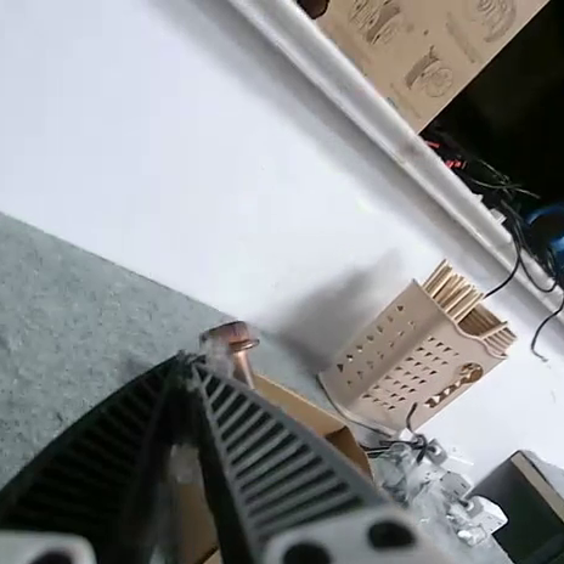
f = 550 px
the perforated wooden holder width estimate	0.16 m.
